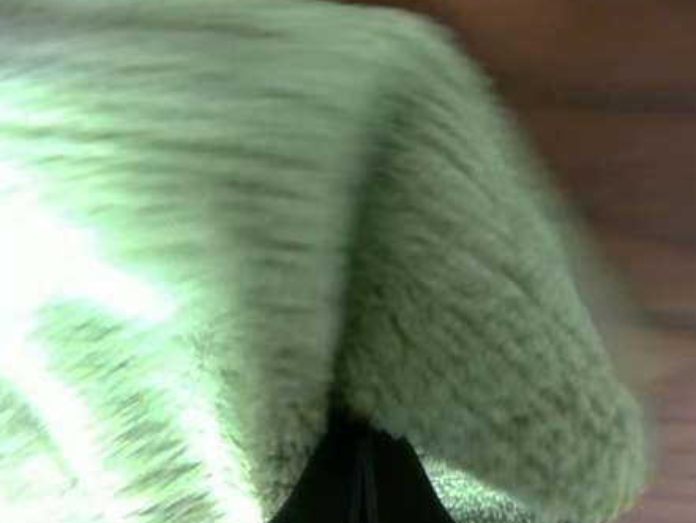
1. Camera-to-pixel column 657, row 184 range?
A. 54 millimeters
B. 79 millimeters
B
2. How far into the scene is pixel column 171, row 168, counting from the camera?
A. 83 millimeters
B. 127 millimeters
A
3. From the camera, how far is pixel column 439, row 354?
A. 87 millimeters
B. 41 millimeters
A
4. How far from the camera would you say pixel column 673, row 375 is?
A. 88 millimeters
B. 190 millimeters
A
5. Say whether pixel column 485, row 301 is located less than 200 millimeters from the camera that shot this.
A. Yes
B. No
A
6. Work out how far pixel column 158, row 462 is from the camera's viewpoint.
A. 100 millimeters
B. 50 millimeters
A
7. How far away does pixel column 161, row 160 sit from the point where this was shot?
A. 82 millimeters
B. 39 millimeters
A
